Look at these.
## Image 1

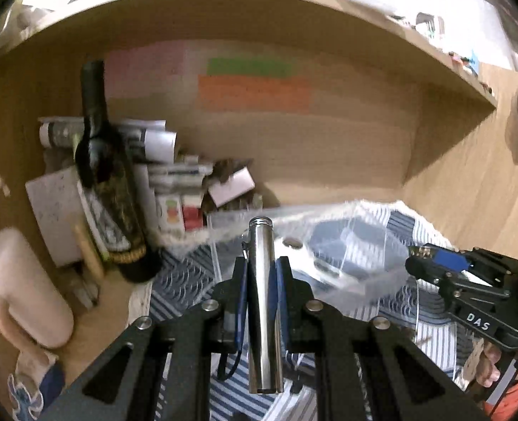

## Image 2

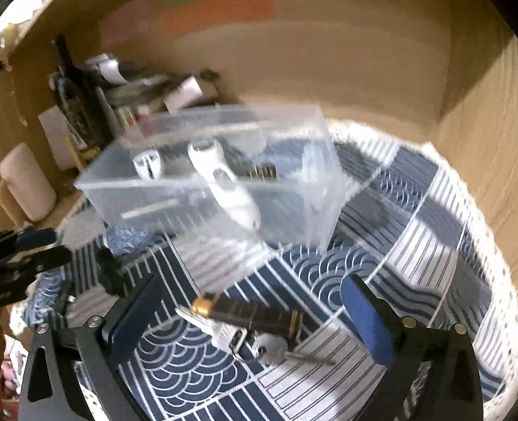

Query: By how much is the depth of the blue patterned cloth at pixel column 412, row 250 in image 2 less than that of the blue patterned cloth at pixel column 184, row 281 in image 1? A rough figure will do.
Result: 10 cm
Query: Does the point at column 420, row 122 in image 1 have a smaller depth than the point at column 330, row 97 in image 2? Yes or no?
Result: no
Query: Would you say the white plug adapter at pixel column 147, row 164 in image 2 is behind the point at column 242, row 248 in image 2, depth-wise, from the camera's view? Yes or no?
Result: yes
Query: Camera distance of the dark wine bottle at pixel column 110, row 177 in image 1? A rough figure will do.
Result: 19 cm
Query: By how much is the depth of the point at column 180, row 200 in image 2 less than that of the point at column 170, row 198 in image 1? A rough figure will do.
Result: 13 cm
